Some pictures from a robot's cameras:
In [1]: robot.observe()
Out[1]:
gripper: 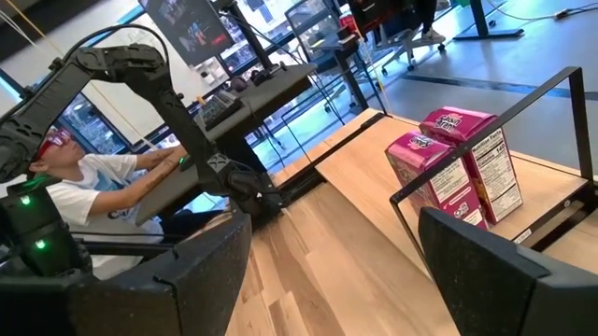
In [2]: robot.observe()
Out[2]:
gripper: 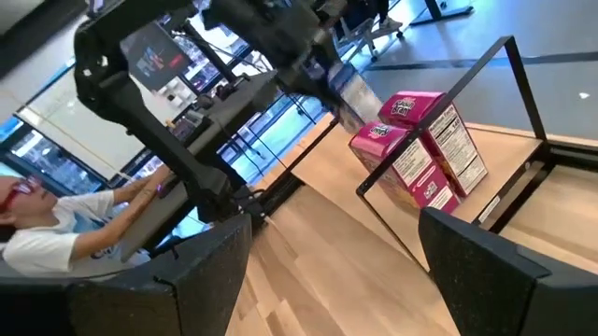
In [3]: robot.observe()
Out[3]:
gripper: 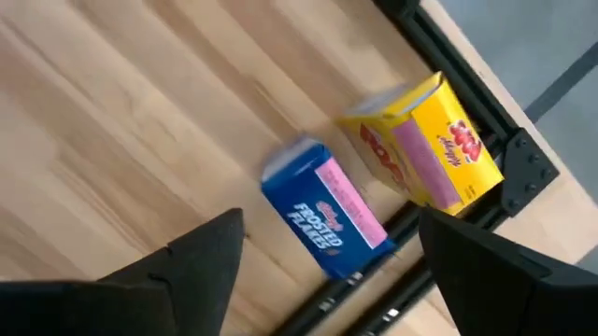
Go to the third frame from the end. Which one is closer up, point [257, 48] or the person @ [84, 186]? person @ [84, 186]
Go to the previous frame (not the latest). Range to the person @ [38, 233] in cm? 107.0
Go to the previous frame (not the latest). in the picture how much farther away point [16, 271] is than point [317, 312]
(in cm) 59.6
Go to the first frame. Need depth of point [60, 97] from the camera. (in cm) 43.7
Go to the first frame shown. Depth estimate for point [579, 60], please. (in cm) 193.2
